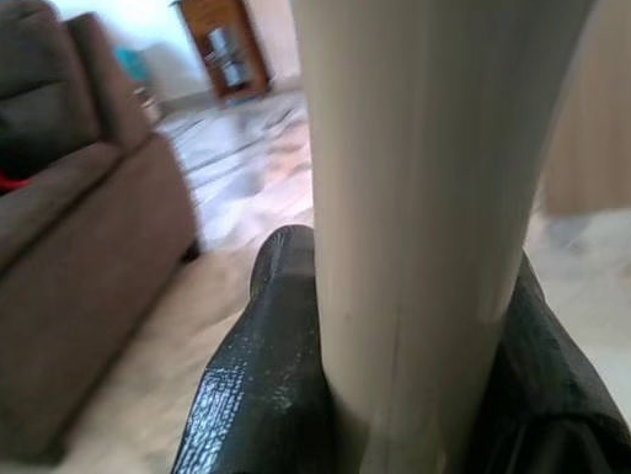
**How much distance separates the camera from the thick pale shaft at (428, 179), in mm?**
~63 millimetres

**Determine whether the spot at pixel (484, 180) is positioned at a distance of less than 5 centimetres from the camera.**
no

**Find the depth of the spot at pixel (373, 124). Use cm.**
~6 centimetres

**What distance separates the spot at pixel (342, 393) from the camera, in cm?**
~6 centimetres

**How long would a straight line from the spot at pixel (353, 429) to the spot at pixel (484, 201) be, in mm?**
~34 millimetres

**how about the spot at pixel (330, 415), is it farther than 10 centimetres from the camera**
no

